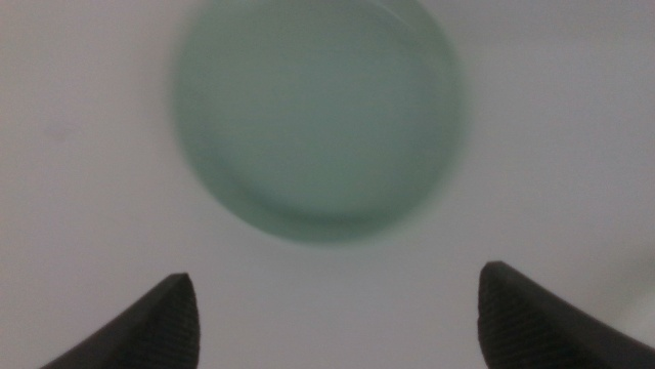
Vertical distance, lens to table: 28.8 cm.
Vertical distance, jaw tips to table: 16.6 cm.
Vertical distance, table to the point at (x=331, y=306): 0.0 cm.
